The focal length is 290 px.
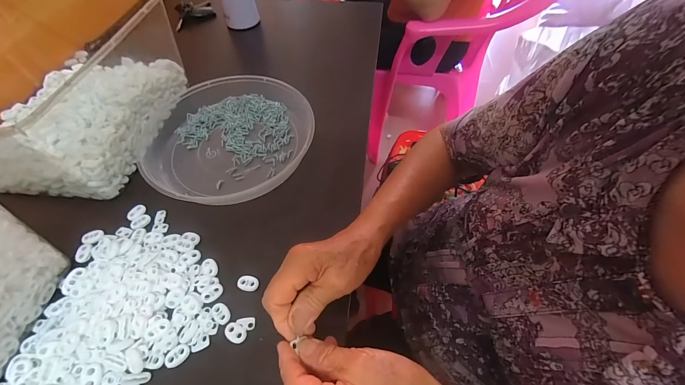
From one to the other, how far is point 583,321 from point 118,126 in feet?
1.68

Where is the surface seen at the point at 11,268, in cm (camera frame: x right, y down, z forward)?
(-30.7, 7.1, 27.0)

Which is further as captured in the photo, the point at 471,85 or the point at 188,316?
the point at 471,85

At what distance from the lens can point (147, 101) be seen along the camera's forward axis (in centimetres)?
41.7

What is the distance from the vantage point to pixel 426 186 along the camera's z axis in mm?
330

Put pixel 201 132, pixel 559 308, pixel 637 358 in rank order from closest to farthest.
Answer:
1. pixel 637 358
2. pixel 559 308
3. pixel 201 132

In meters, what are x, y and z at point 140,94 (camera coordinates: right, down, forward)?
(-0.277, -0.135, 0.399)

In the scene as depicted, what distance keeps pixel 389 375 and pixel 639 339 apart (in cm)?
15.1

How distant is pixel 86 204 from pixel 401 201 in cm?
40.1

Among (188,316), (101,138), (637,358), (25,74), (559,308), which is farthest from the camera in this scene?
(25,74)

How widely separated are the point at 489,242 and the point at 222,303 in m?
0.27

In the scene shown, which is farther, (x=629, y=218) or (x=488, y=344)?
(x=488, y=344)

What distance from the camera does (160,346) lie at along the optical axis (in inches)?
10.88

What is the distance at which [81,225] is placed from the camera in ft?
1.20

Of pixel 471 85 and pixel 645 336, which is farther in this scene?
pixel 471 85

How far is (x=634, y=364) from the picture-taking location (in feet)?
0.54

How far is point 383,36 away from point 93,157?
0.91m

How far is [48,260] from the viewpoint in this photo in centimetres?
30.7

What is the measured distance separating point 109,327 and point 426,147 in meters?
0.38

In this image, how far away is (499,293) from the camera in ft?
0.86

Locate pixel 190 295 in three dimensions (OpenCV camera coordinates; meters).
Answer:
(-0.157, 0.107, 0.302)

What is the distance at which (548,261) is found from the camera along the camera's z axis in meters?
0.23

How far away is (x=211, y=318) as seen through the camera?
0.29 meters
